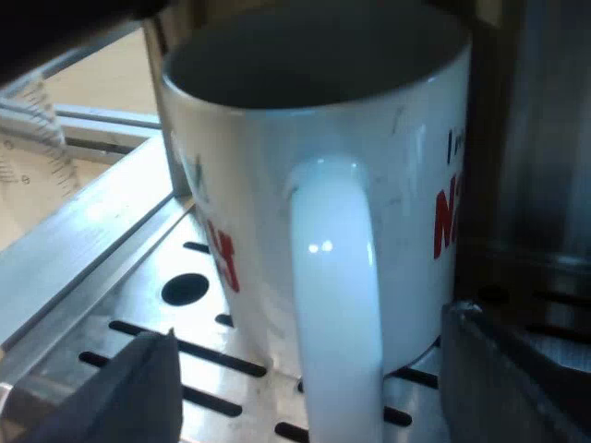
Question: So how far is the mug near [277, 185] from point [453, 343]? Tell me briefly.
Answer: The estimated distance from point [453, 343] to the mug near [277, 185] is 2.0 inches.

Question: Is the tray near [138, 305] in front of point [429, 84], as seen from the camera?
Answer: No.

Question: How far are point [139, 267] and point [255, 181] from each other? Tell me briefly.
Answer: Between point [139, 267] and point [255, 181], the distance is 4.8 inches.

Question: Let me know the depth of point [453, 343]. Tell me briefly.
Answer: Relative to the camera, point [453, 343] sits at a depth of 4.3 inches.

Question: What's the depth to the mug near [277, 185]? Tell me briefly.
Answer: The mug near [277, 185] is at a depth of 5.1 inches.

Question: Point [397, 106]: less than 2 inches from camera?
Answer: No.

